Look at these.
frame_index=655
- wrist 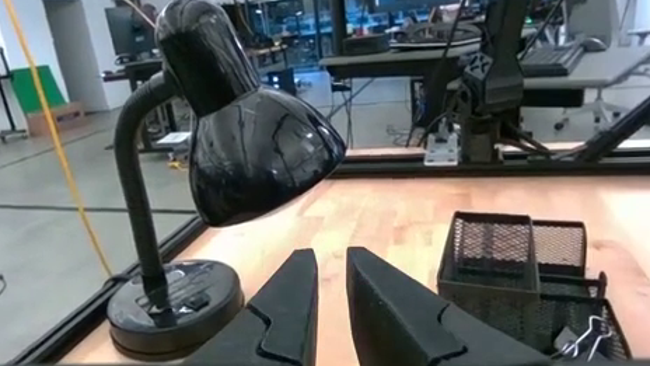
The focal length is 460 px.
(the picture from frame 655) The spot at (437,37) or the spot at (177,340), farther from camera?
spot at (437,37)
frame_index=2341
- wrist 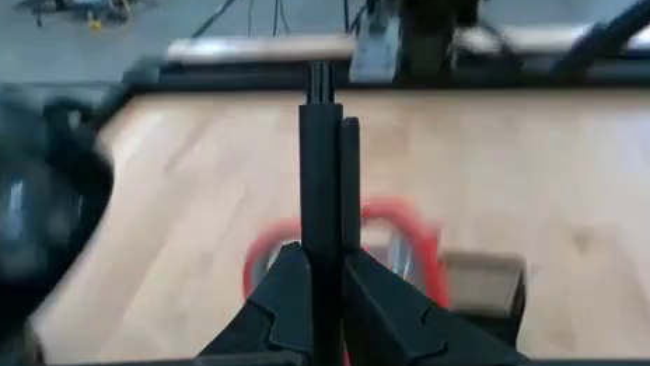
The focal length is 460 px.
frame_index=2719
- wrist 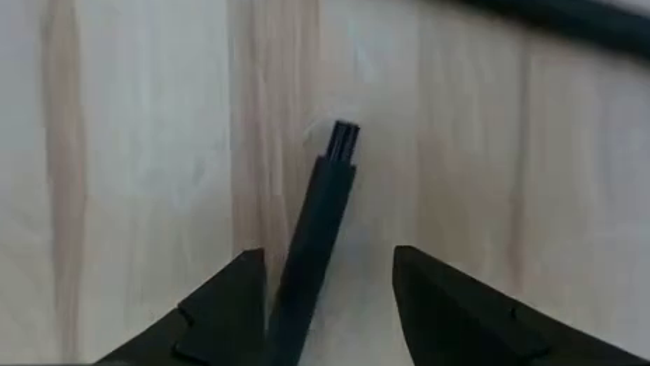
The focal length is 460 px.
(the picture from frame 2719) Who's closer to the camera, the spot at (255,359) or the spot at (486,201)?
spot at (255,359)
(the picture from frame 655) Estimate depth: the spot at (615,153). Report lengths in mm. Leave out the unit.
689
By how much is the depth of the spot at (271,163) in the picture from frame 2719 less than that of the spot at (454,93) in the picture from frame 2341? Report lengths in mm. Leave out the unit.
389
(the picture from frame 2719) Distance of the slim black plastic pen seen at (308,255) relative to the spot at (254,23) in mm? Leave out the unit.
58
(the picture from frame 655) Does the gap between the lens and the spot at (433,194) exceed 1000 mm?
No.
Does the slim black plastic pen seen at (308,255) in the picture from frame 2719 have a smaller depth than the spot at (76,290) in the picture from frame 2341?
Yes.
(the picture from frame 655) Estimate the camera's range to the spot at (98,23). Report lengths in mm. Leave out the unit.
5332
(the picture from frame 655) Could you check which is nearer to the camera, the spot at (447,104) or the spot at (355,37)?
spot at (447,104)
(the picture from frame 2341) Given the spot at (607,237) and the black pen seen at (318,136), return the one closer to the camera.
black pen seen at (318,136)
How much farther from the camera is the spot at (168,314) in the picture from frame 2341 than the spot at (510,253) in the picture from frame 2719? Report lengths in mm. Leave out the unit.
180
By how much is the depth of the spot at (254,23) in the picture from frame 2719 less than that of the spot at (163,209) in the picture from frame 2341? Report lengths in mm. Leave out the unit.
276
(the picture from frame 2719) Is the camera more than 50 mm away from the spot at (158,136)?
Yes.
